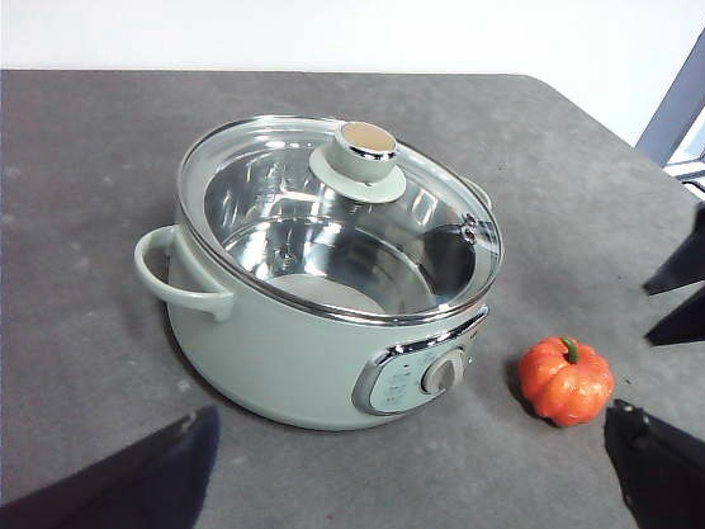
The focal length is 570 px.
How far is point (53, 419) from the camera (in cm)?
39.4
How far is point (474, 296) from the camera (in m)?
0.400
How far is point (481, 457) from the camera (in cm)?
47.1
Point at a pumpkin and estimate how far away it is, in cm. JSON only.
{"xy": [566, 379], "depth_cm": 49.4}
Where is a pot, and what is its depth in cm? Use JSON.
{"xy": [292, 343], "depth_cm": 36.2}
